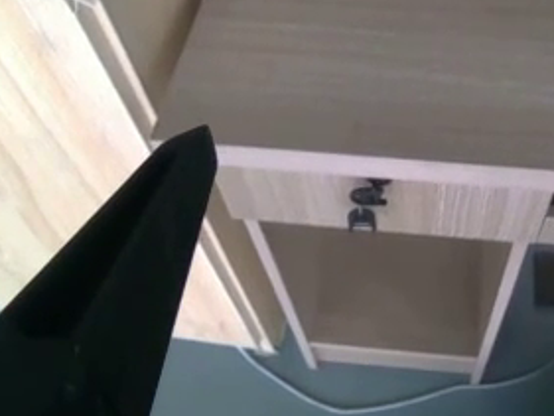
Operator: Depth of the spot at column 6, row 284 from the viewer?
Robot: 107.3 cm from the camera.
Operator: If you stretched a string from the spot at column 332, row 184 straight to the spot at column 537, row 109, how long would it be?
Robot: Estimated: 17.6 cm.
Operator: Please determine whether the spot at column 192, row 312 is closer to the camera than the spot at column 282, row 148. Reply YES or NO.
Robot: NO
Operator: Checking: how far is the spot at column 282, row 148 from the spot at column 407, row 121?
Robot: Just about 9.7 cm.
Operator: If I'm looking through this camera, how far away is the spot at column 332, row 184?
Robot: About 54.3 cm.
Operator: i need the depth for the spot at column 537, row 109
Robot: I'd estimate 48.8 cm.
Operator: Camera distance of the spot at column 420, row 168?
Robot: I'd estimate 48.3 cm.
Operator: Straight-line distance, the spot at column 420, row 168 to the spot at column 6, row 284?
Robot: roughly 78.7 cm
